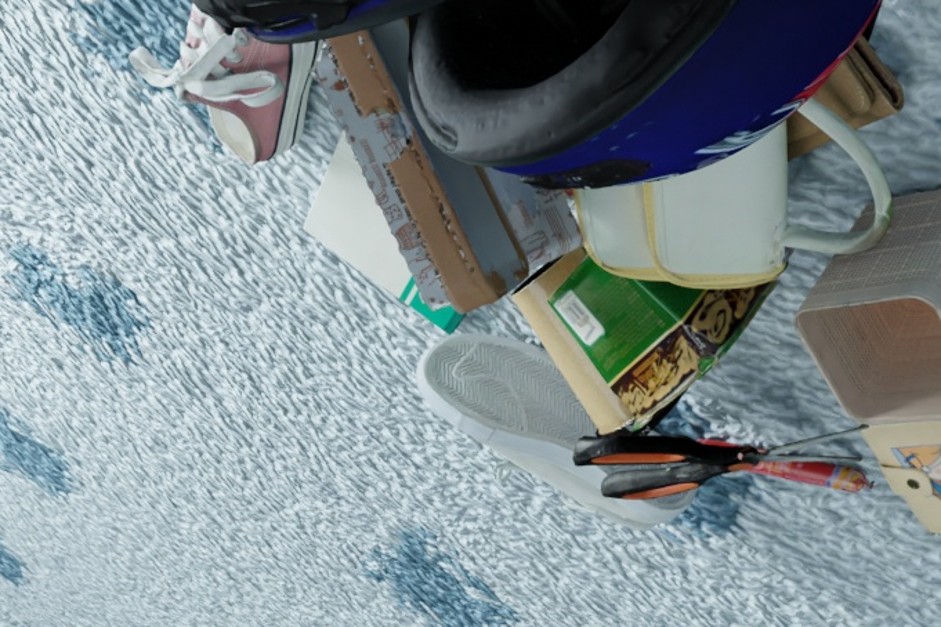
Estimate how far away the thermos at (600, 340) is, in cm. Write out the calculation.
Opposite edges: (560, 257), (665, 414)
Physical size across the view ≈ 13.5 cm
Size in the image = sqrt((665 - 560)^2 + (414 - 257)^2) = 189 px
Focal length ≈ 1270 px
Depth = focal length * physical size / size in the image = 1270 * 13.5 / 189 = 90.7 cm
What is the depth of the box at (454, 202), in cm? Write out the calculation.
Opposite edges: (377, 27), (510, 292)
Physical size across the view ≈ 16.1 cm
Size in the image = sqrt((510 - 377)^2 + (292 - 27)^2) = 297 px
Depth = focal length * physical size / size in the image = 1270 * 16.1 / 297 = 68.8 cm
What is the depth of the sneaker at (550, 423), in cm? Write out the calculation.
Opposite edges: (429, 348), (679, 513)
Physical size across the view ≈ 24.2 cm
Size in the image = sqrt((679 - 429)^2 + (513 - 348)^2) = 300 px
Depth = focal length * physical size / size in the image = 1270 * 24.2 / 300 = 102.4 cm
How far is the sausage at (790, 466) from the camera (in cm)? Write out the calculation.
Opposite edges: (729, 465), (871, 483)
Physical size across the view ≈ 10.9 cm
Size in the image = sqrt((871 - 729)^2 + (483 - 465)^2) = 143 px
Depth = focal length * physical size / size in the image = 1270 * 10.9 / 143 = 96.8 cm
